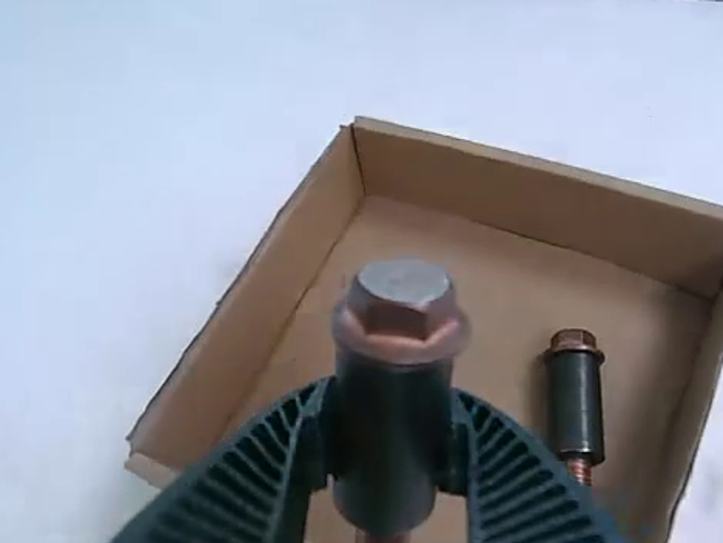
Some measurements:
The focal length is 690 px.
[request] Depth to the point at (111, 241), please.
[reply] 33 centimeters
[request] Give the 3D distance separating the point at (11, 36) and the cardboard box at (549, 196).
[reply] 36 centimeters
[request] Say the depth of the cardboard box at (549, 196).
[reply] 26 centimeters
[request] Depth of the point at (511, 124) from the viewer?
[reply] 32 centimeters
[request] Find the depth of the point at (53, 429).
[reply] 28 centimeters
